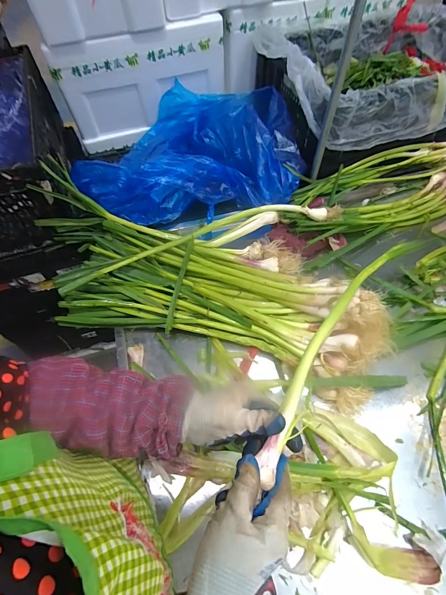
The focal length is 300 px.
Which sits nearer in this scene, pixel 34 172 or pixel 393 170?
pixel 34 172

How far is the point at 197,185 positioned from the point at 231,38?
48.1cm

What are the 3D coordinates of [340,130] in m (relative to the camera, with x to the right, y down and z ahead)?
(0.274, -0.387, 0.699)

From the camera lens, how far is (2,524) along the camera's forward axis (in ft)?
0.496

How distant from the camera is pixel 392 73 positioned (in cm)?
79.3

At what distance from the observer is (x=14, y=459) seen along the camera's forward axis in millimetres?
188

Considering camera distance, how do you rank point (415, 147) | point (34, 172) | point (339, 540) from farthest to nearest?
point (415, 147), point (34, 172), point (339, 540)

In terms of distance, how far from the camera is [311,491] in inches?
17.97

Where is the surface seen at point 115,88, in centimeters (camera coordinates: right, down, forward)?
(-29.8, -58.0, 83.6)

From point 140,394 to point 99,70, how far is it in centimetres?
86.9

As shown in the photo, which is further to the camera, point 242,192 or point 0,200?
point 242,192

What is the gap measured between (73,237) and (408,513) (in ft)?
2.792

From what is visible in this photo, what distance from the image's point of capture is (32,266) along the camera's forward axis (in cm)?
75.4

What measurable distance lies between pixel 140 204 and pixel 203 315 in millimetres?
287

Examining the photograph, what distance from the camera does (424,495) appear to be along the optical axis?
47.0cm

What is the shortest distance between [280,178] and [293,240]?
15.1cm

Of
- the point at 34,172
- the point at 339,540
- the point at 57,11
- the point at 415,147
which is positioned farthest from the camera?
the point at 415,147

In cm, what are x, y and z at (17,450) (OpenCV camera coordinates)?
(-13.1, 9.8, 19.2)

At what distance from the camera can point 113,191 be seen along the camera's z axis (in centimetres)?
64.9

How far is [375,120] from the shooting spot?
72.0 cm

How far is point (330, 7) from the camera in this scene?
85.0cm

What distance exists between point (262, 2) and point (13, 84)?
28.12 inches

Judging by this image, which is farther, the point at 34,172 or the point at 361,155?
the point at 361,155
